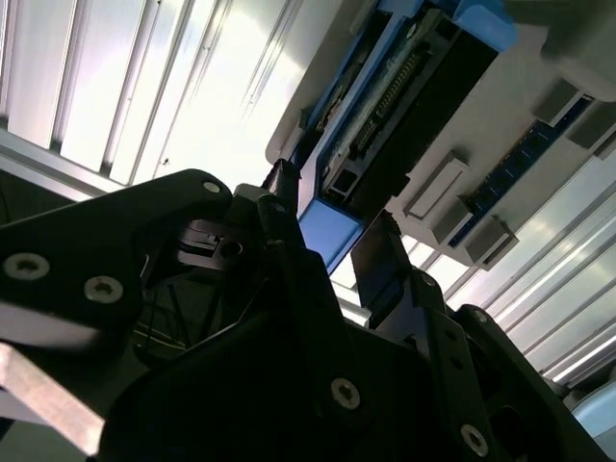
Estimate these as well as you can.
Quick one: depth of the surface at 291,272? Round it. 8 centimeters.
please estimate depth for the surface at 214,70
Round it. 26 centimeters.
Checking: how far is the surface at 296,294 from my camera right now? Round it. 8 centimeters.
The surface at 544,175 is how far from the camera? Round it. 29 centimeters.
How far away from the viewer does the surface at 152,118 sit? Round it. 28 centimeters.
